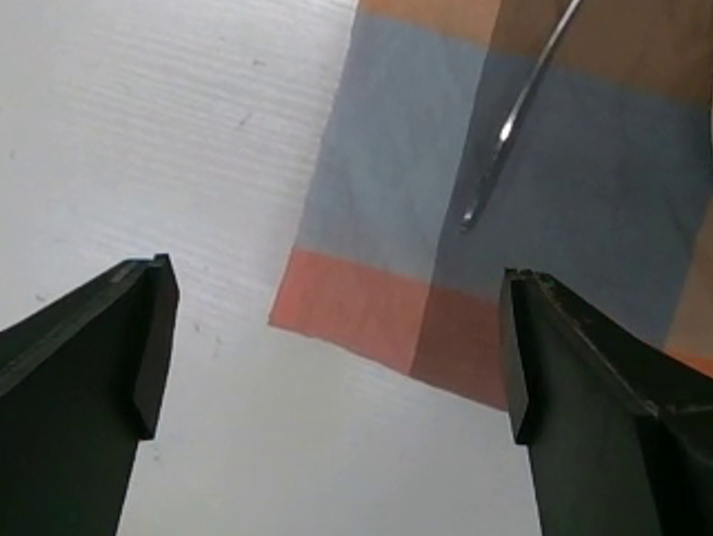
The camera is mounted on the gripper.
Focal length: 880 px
line length the spot at <323, 470> to the spot at <303, 56> (centimetres) ... 19.2
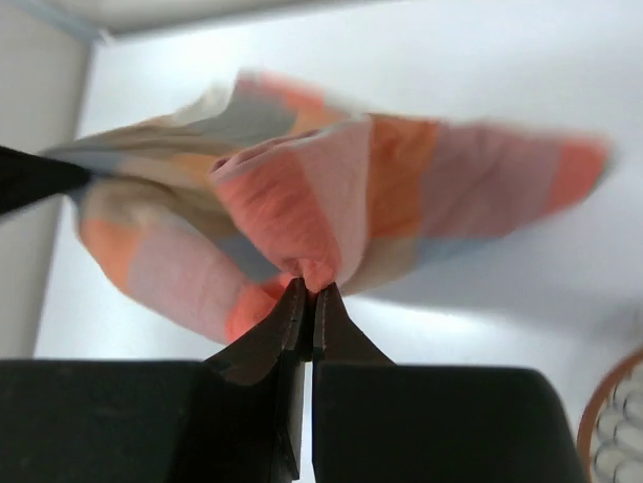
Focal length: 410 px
line length the spot at <243, 424> to the spot at <637, 18> (centimetres) ... 40.4
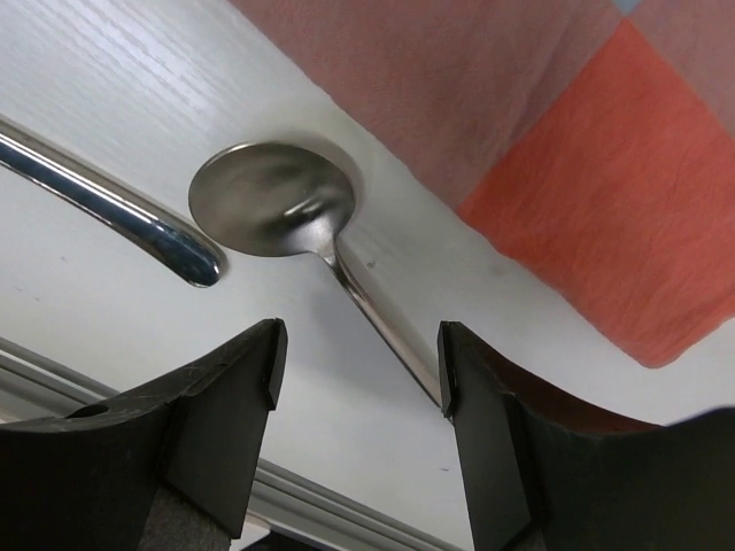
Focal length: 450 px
line length the spot at <461, 343> to the spot at <224, 512> (centimetres) ... 6.9
